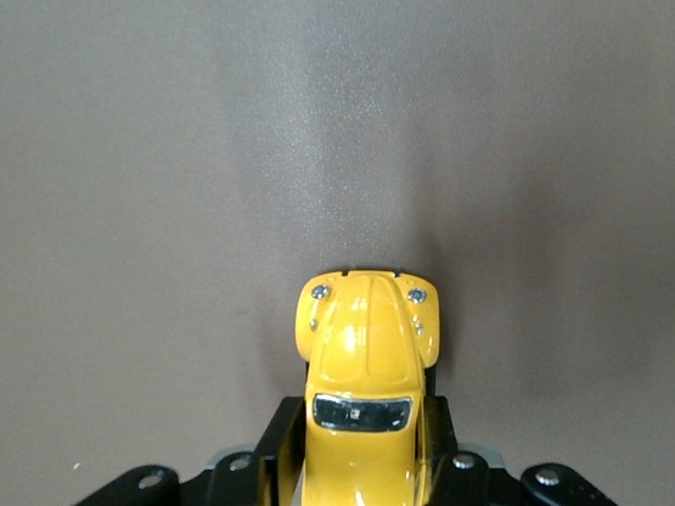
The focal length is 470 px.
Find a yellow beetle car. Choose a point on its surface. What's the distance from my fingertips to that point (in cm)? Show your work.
Where the fingertips would meet: at (363, 421), depth ≈ 16.4 cm
Yellow beetle car: at (366, 324), depth ≈ 14.4 cm
Ahead = object depth − fingertip depth = 14.4 − 16.4 = -2.0 cm
Right of the fingertips ≈ 0.2 cm
Down from the fingertips ≈ -3.8 cm
Total distance = √(ahead² + right² + down²) = √((-2.0)² + 0.2² + (-3.8)²) = 4.3 cm
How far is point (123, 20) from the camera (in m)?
0.153
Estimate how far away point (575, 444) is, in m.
0.167
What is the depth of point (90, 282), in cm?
17.0
